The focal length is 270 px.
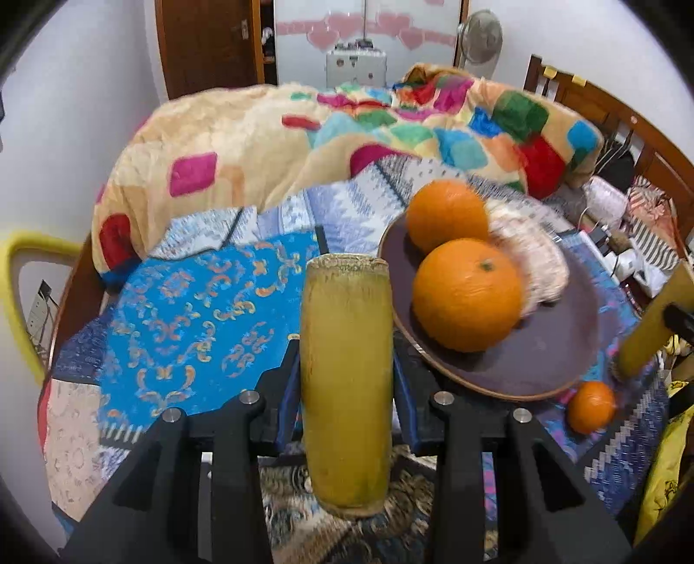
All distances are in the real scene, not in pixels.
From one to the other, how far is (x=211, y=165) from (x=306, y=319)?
1.324ft

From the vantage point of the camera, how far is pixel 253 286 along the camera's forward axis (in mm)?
192

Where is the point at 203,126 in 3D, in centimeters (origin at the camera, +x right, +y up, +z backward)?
(-30.4, 32.3, -43.4)

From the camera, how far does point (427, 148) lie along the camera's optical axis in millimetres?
436

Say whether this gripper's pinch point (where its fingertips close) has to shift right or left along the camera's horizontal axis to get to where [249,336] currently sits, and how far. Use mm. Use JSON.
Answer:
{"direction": "left", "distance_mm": 66}

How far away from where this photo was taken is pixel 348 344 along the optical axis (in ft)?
0.298

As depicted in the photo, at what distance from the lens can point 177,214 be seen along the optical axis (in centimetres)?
36.0

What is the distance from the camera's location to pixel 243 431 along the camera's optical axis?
0.061 metres

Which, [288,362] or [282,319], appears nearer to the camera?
[288,362]

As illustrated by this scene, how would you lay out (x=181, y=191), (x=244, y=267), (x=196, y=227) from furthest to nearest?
(x=181, y=191) → (x=196, y=227) → (x=244, y=267)

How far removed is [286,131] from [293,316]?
0.383 meters

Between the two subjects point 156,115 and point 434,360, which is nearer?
point 434,360

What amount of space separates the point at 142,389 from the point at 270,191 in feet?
1.045

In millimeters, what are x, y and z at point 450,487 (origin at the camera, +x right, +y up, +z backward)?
(23, -47, -43)

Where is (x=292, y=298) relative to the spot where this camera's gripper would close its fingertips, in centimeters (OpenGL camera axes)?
(-3.9, 2.2, -5.6)

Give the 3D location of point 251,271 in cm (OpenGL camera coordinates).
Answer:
(-7.5, 0.6, -19.9)

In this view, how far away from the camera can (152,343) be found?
0.159 meters

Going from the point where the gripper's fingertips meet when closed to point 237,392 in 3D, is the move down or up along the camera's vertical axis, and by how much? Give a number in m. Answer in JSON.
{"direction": "down", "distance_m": 0.034}

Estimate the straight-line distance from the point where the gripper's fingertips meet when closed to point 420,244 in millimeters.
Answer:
96

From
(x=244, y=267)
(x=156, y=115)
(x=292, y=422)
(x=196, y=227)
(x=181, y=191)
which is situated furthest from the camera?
(x=156, y=115)

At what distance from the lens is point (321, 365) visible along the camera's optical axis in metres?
0.090

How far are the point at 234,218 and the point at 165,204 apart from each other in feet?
0.542

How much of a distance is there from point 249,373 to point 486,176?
506mm

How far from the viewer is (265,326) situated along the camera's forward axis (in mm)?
172

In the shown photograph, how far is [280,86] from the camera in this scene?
0.678m

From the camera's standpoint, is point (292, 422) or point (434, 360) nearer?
point (292, 422)

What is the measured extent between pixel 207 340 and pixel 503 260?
195 millimetres
